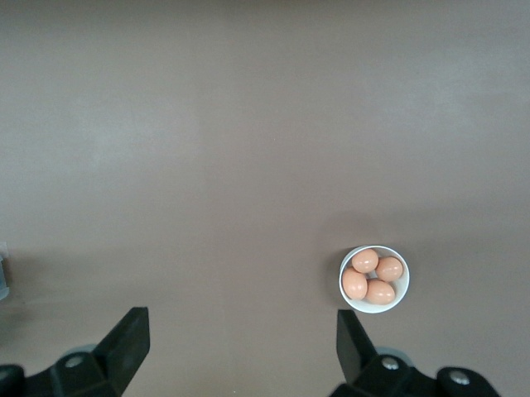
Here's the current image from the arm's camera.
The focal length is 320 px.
(1) If you stood in front of the camera facing into its lens, which hand would be on the side of the bowl seen at (400,285): right or left?
Solution: Left.
(2) Stitching this image onto the left end of a panorama, would the bowl seen at (400,285) sit nearer the stitch line than the far edge?
Solution: Yes.
